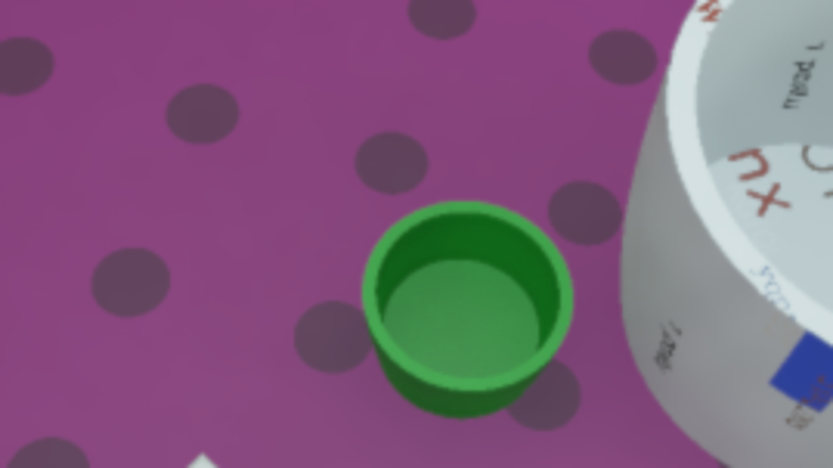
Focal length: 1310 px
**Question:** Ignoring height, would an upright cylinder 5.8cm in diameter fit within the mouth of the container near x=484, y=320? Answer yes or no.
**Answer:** no

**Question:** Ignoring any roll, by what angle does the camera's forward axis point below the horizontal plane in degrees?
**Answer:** 61°

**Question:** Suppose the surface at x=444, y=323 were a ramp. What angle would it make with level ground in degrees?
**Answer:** 0°

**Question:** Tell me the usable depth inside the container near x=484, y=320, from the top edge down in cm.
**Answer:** 1.6cm

